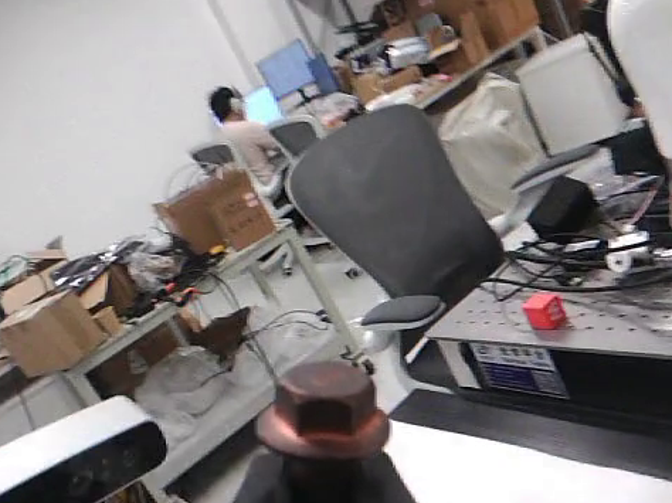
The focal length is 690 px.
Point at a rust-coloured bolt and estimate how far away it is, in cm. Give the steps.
Location: (323, 415)
Edges: (323, 363), (323, 458)
Size in pixels = 458 − 363 = 95 px
Actual size ≈ 1.4 cm
Depth = focal length × actual size ÷ size in pixels = 690 × 1.4 ÷ 95 = 10.2 cm
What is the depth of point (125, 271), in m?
2.16
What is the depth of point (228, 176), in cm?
231.2
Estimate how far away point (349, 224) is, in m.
1.47
